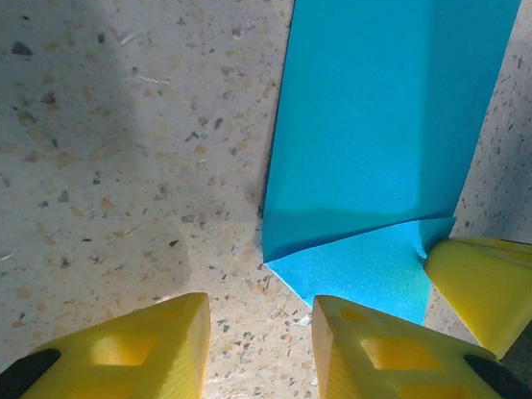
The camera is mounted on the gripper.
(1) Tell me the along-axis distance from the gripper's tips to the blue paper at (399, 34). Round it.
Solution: 2 in.
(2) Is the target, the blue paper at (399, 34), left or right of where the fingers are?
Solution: Right.
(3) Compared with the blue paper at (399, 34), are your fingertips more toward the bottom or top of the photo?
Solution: Bottom.
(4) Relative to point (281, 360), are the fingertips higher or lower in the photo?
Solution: Higher.
